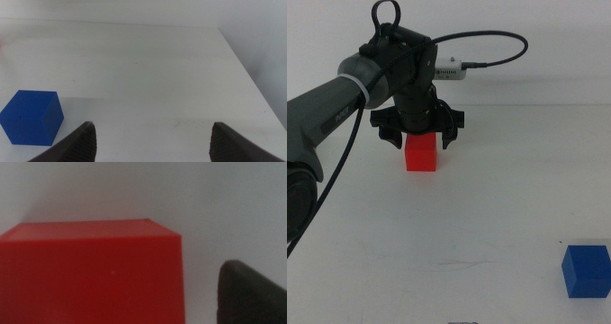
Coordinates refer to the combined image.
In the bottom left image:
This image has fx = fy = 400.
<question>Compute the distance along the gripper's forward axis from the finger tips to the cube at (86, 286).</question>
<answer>About 0.2 inches</answer>
